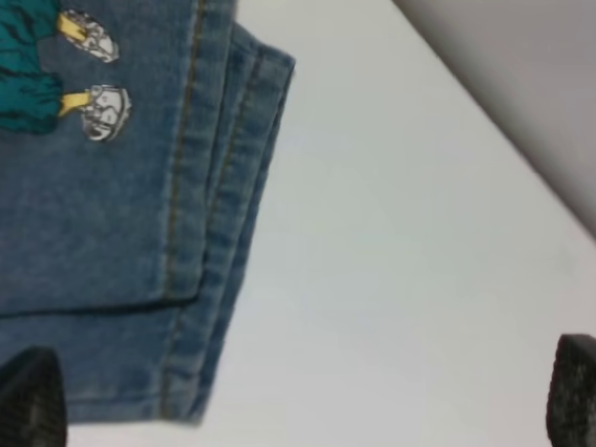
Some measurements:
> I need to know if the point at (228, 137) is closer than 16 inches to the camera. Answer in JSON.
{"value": true}
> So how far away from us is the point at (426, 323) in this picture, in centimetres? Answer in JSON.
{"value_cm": 34.9}
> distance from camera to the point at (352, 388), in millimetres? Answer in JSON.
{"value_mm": 324}
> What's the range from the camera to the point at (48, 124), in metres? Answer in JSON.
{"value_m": 0.257}
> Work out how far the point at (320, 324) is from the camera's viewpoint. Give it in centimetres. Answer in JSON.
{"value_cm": 31.8}
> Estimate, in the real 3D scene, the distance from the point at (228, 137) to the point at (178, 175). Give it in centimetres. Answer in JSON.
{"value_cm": 3.2}
